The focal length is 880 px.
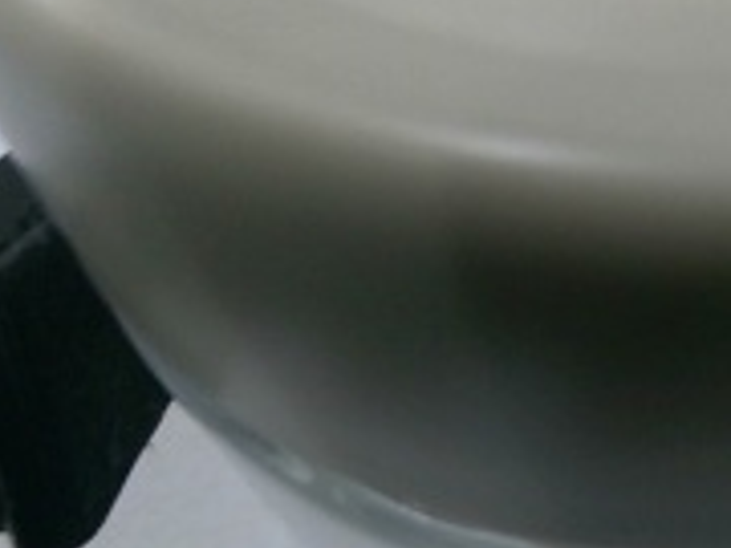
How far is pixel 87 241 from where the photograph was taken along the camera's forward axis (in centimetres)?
8.4

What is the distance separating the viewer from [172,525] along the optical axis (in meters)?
0.20

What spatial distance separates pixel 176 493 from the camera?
205 millimetres

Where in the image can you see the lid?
[676,115]

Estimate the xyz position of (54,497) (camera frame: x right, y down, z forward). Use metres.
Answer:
(-0.026, 0.019, 0.085)

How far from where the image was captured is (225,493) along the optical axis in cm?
20.3

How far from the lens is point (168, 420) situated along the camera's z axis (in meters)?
0.21

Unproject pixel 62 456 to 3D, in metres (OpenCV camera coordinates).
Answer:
(-0.025, 0.015, 0.085)

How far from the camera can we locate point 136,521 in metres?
0.20

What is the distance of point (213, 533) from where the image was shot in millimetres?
199

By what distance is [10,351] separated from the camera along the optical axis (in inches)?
3.12
